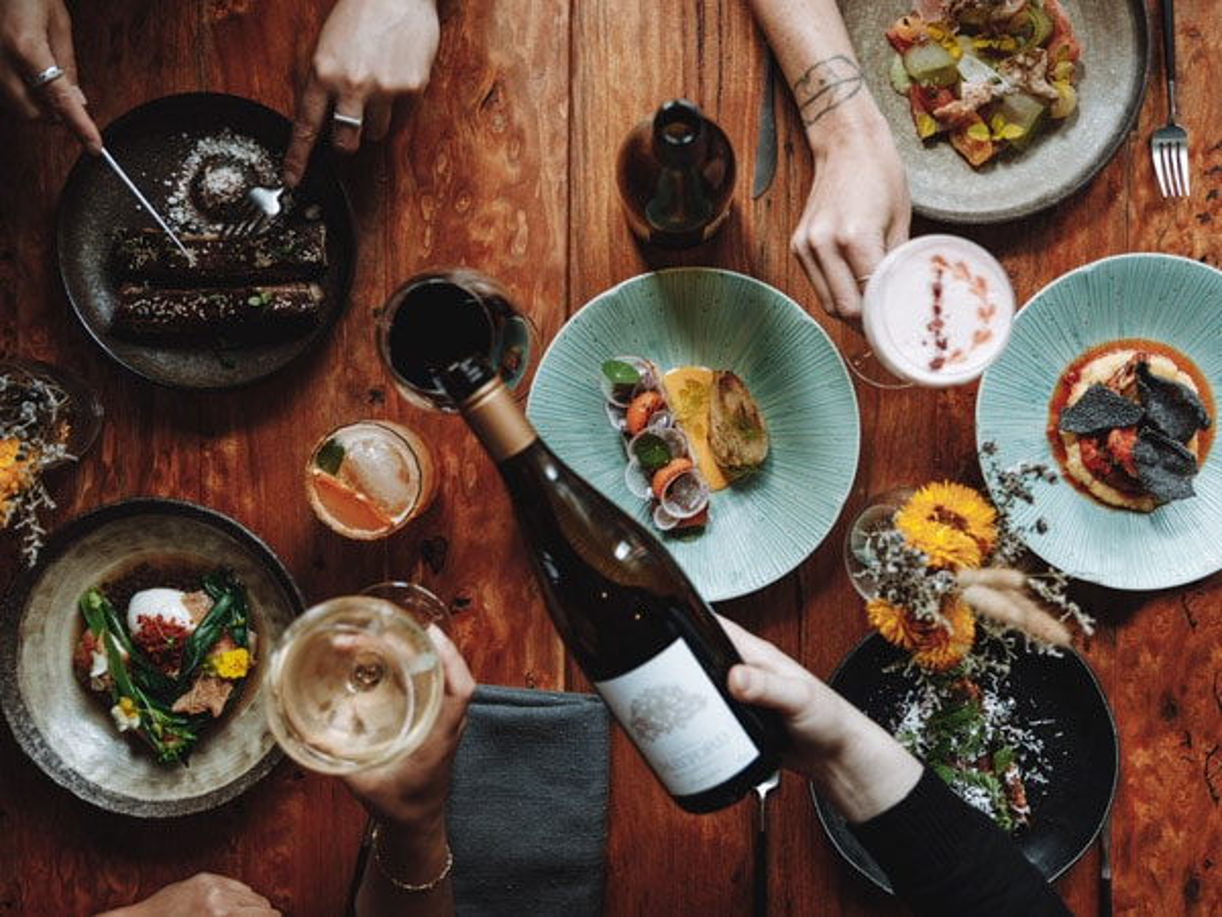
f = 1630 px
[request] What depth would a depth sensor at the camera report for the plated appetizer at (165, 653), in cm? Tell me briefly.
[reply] Approximately 116.4 cm.
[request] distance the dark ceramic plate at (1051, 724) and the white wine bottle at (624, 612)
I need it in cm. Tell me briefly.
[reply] They're about 33.9 cm apart.
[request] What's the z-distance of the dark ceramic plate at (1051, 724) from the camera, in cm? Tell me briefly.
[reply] Close to 116.4 cm.
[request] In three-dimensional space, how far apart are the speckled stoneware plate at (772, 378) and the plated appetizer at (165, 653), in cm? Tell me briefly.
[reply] Roughly 47.3 cm in a straight line.
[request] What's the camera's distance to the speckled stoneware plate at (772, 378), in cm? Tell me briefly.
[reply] The speckled stoneware plate at (772, 378) sits about 114.8 cm away.
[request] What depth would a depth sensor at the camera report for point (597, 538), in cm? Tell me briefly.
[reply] I'd say 105.8 cm.
